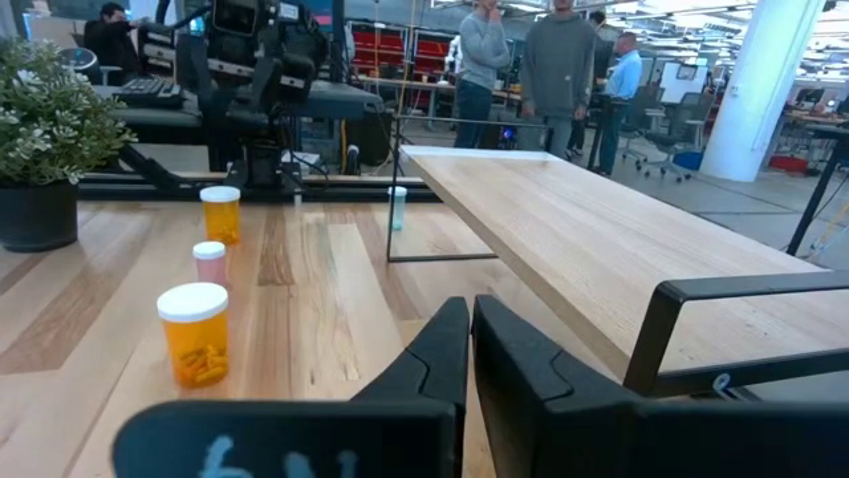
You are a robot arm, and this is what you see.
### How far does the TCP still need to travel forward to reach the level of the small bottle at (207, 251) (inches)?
10.5

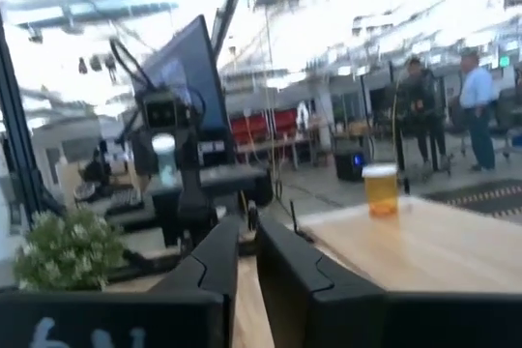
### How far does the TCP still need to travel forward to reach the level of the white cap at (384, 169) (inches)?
12.9

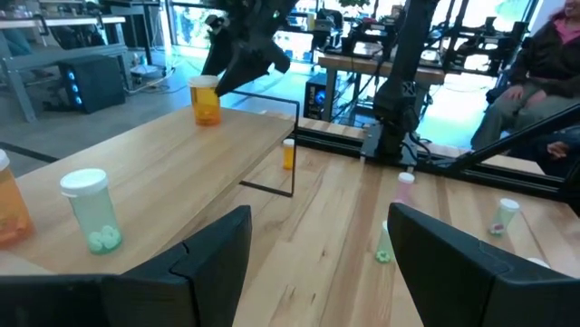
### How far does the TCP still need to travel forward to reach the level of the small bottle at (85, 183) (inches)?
3.6

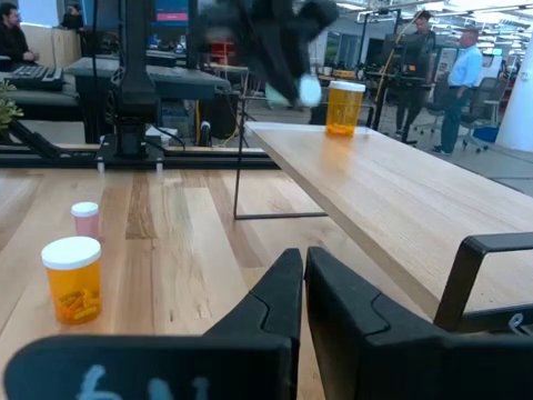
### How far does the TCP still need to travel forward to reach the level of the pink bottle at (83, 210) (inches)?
10.5

